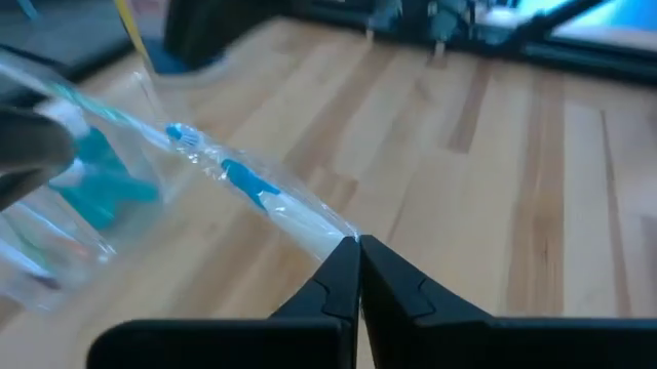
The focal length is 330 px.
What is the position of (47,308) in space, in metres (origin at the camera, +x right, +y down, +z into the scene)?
(-0.207, 0.088, 0.241)

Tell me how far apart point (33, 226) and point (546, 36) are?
23.92 inches

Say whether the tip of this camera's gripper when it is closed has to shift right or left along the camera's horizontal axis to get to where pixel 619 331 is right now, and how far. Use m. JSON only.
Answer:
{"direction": "right", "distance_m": 0.021}

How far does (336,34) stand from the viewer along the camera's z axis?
528 millimetres

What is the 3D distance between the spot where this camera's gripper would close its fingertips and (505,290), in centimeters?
19.0

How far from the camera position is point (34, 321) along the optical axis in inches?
9.24

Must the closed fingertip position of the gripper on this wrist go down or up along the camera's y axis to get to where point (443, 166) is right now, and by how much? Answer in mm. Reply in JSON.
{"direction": "up", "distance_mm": 40}

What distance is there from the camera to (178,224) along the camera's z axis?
289mm

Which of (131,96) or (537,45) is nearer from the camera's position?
(131,96)

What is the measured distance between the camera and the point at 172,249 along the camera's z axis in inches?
10.71

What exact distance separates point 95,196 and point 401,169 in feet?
0.865

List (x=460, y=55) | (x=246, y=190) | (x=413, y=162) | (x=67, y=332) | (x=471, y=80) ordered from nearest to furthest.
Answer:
(x=246, y=190) → (x=67, y=332) → (x=413, y=162) → (x=471, y=80) → (x=460, y=55)

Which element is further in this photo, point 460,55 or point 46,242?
point 460,55

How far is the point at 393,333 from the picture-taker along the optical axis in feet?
0.225

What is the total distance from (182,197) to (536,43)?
49.3 cm

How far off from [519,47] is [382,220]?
34.8 centimetres

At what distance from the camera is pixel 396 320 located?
0.219ft

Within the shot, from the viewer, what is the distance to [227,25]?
0.184 meters

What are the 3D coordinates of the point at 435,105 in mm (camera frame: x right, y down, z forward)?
(127, -100, 399)

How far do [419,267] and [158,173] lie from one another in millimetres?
244

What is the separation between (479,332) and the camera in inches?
1.48

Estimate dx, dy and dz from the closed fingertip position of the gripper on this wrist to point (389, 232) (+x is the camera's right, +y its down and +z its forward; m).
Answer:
(0.040, 0.018, 0.171)

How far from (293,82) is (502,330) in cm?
43.4

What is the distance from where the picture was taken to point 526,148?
0.347 meters

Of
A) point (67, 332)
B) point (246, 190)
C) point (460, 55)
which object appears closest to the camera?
point (246, 190)

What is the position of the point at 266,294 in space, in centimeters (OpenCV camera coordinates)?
(-4.8, 7.9, 24.6)
